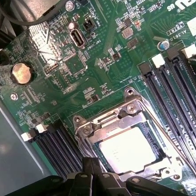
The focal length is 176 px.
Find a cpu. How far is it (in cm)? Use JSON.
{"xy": [129, 149], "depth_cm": 16.1}
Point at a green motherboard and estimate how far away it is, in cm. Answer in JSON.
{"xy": [69, 67], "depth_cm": 16.0}
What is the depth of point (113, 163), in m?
0.170
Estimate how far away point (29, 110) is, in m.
0.184
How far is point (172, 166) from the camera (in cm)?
16.2
